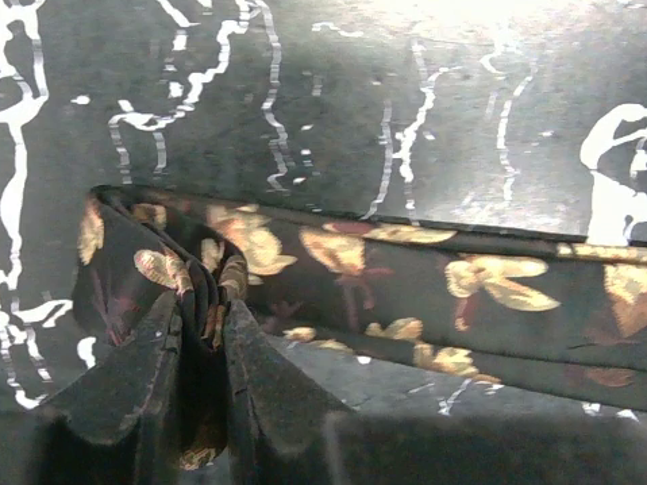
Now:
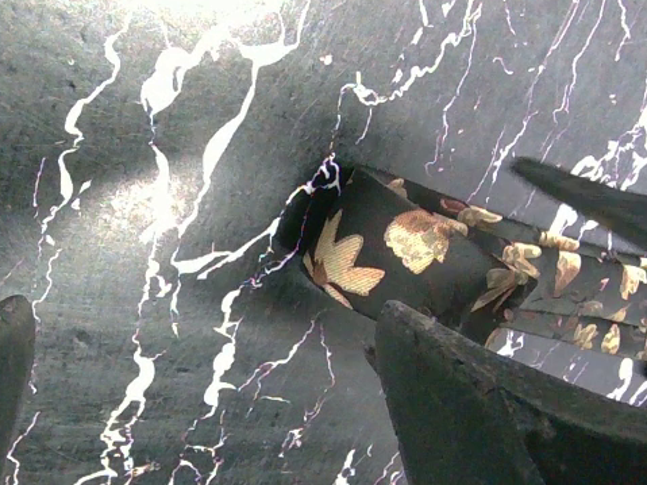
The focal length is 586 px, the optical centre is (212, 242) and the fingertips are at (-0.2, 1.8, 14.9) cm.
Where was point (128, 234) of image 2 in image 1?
out of view
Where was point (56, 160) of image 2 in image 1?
out of view
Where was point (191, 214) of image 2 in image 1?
[14, 267]
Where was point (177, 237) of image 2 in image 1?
[10, 289]
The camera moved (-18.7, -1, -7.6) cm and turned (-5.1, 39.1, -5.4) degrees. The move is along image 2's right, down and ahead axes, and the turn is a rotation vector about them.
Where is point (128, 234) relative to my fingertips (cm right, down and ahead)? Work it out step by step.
In image 1: out of view, so can't triangulate
Depth by eye ≈ 19.2 cm
Right of the camera = (x − centre x) × depth / focal length = (128 − 212) × 19.2 / 586 = -2.8 cm
Down from the camera = (y − centre y) × depth / focal length = (234 − 242) × 19.2 / 586 = -0.3 cm
Offset = (right, down, depth) − fingertips = (-2.8, -0.3, 19.2) − (-0.2, 1.8, 14.9) = (-2.6, -2.1, 4.3) cm
Between the fingers? no
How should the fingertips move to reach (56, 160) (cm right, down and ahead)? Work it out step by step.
In image 1: out of view, so can't triangulate
Depth by eye ≈ 17.2 cm
Right of the camera = (x − centre x) × depth / focal length = (56 − 212) × 17.2 / 586 = -4.6 cm
Down from the camera = (y − centre y) × depth / focal length = (160 − 242) × 17.2 / 586 = -2.4 cm
Offset = (right, down, depth) − fingertips = (-4.6, -2.4, 17.2) − (-0.2, 1.8, 14.9) = (-4.4, -4.2, 2.3) cm
Between the fingers? no
